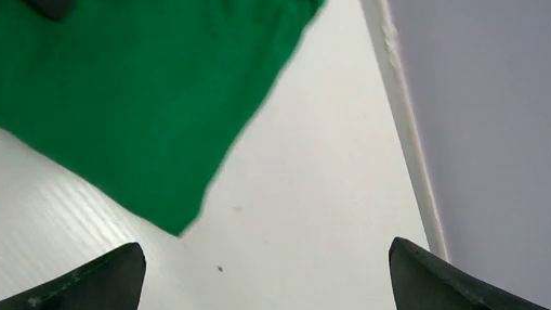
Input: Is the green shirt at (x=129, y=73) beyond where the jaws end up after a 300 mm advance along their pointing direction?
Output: no
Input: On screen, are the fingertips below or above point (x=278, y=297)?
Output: above
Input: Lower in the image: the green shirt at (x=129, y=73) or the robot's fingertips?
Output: the robot's fingertips
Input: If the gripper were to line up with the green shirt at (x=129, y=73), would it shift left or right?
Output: left
